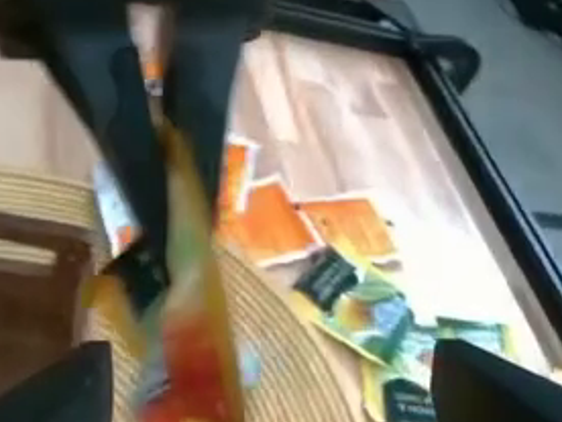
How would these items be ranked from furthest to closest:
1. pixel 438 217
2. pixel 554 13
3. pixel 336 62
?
1. pixel 554 13
2. pixel 336 62
3. pixel 438 217

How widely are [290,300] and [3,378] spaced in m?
0.172

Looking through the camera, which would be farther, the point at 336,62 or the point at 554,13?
the point at 554,13

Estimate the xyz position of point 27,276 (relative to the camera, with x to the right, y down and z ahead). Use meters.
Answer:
(-0.118, 0.030, 0.297)

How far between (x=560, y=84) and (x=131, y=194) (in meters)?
3.099

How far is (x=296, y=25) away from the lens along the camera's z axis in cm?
62.2

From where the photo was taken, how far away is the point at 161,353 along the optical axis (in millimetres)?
125

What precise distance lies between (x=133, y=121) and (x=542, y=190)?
2.342 m

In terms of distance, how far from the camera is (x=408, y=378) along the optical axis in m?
0.390

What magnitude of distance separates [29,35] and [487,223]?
0.455m

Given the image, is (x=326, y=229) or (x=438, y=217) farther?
(x=438, y=217)

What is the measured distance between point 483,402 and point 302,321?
0.303 meters

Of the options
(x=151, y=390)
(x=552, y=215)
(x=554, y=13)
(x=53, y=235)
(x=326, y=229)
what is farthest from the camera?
(x=554, y=13)

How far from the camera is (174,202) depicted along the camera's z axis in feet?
0.476

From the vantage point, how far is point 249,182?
447 millimetres

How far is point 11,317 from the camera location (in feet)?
1.007

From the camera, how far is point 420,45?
66.4 centimetres

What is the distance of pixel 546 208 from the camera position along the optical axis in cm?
223.2

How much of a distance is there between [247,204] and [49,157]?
0.418 feet

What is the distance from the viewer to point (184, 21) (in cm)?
14.4

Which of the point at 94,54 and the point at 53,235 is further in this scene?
the point at 53,235

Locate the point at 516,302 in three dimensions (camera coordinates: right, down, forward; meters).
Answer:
(0.169, 0.067, 0.490)

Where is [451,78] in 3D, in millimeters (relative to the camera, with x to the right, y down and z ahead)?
(162, -127, 668)
